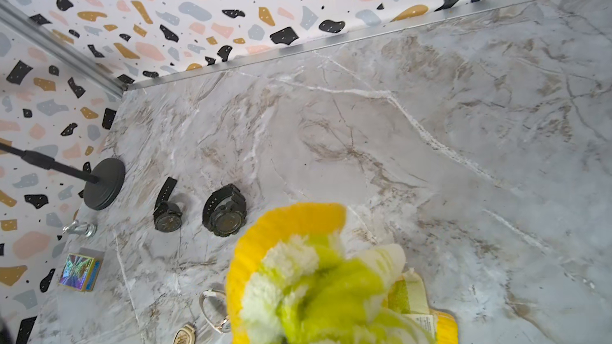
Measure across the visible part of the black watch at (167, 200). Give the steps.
Actual size ≈ 10.0 cm
Endpoints: (167, 177), (167, 232)
Size in the image = 232 - 177 = 55 px
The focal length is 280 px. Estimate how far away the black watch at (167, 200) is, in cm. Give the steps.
Depth = focal length * actual size / size in the image = 280 * 10.0 / 55 = 50.9 cm
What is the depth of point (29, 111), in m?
0.62
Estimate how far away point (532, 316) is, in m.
0.27
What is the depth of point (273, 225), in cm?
9.8
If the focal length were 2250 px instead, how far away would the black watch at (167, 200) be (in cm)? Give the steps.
Depth = focal length * actual size / size in the image = 2250 * 10.0 / 55 = 409.1 cm
